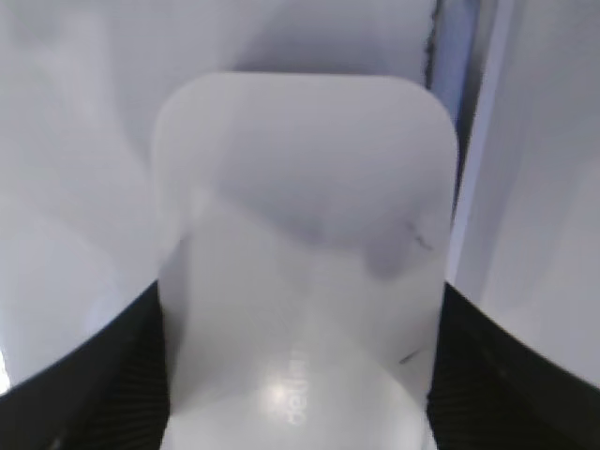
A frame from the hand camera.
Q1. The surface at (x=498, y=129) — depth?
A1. approx. 13.3 centimeters

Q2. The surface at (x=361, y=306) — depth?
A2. approx. 9.8 centimeters

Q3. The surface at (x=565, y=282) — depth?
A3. approx. 15.9 centimeters

